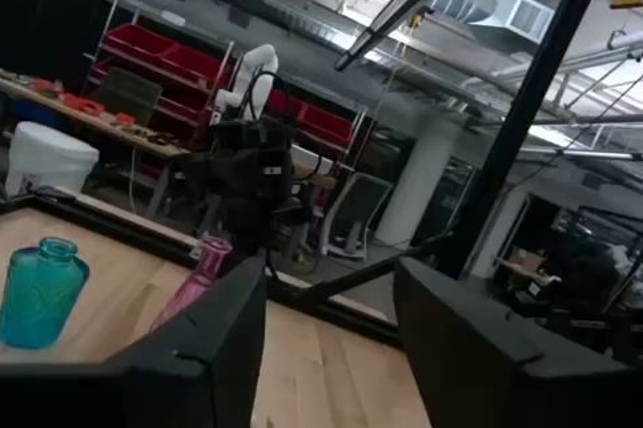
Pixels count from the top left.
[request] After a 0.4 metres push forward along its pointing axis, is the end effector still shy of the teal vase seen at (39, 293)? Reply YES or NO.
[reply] NO.
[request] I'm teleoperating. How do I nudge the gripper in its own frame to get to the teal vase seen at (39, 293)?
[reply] Move 0.245 metres to the left, 0.155 metres down and 0.244 metres forward.
